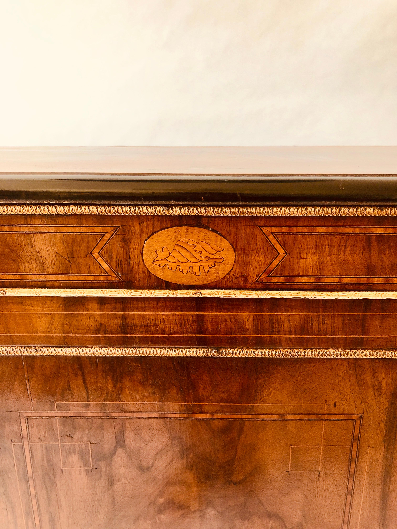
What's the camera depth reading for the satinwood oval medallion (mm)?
615 mm
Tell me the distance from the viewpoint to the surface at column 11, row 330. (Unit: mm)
649 mm
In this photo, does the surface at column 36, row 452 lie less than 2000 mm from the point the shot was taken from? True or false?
true
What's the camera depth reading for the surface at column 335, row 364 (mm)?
651 mm
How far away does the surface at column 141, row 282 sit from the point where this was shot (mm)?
628 mm
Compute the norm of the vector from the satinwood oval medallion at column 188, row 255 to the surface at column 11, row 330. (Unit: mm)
212 mm
